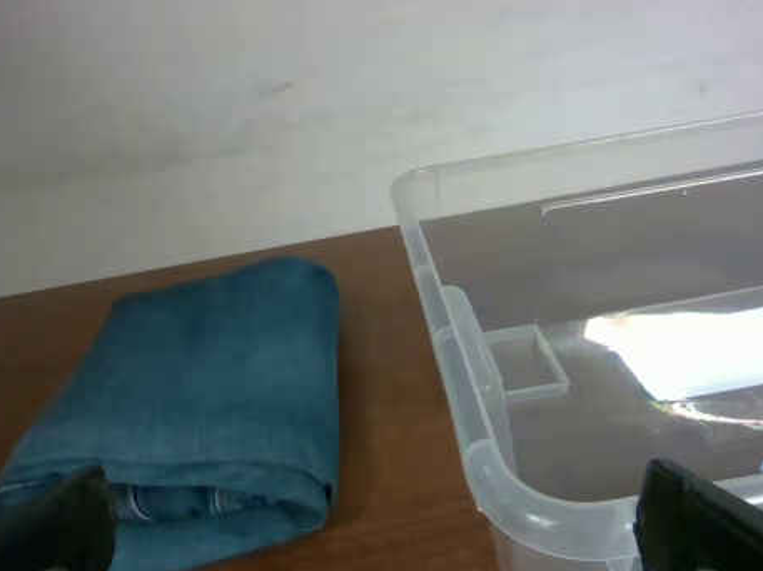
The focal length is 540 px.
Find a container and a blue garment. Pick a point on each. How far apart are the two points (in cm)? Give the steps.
Container: pixel (663, 271), depth ≈ 39.2 cm
Blue garment: pixel (196, 408), depth ≈ 31.7 cm
Difference across the image ≈ 32.5 cm
Depth difference = 39.2 - 31.7 = 7.5 cm
Distance = sqrt(difference across the image^2 + depth difference^2) = sqrt(32.5^2 + 7.5^2) = 33.4 cm
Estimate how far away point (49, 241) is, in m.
0.61
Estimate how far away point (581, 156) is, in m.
0.35
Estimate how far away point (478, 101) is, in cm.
57.0
